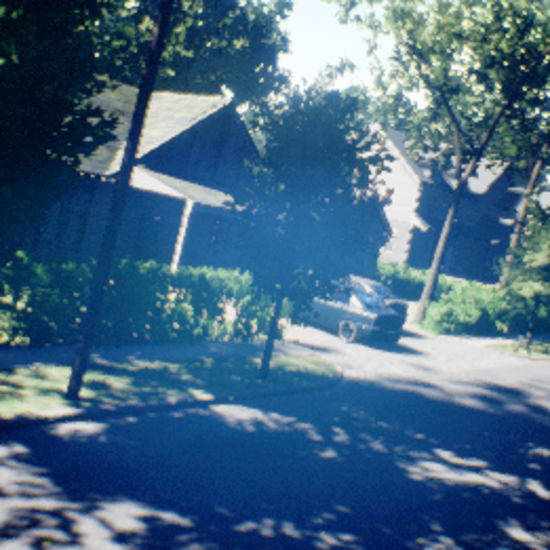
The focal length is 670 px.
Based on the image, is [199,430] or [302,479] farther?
[199,430]

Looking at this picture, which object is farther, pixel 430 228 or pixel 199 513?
pixel 430 228

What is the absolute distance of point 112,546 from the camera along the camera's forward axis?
7782 mm

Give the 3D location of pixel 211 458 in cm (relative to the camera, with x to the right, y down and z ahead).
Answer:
(-90, 258, 1066)

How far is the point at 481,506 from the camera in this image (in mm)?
10975

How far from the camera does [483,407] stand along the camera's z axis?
17281 millimetres

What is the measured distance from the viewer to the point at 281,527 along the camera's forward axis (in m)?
8.98

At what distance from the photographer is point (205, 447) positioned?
1102 cm

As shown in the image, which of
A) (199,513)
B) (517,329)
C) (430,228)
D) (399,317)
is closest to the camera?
(199,513)

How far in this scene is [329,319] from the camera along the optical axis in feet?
73.5

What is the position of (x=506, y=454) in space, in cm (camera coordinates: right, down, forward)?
(461, 339, 1394)

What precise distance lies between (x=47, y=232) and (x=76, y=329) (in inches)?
460

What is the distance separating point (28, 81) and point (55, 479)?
4954mm

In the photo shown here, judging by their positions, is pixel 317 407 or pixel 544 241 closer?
pixel 317 407

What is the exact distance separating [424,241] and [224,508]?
160ft

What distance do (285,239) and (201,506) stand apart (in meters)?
6.40

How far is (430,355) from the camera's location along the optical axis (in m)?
22.6

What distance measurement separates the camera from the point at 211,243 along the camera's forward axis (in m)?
31.4

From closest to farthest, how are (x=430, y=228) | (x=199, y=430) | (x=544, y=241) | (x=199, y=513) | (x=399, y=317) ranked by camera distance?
(x=199, y=513) → (x=199, y=430) → (x=399, y=317) → (x=544, y=241) → (x=430, y=228)

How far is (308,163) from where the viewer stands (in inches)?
572

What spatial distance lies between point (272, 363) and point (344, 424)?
3507 mm

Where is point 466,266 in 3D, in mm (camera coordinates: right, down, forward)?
(17408, -1129, 60799)

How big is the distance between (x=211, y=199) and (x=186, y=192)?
1130 mm
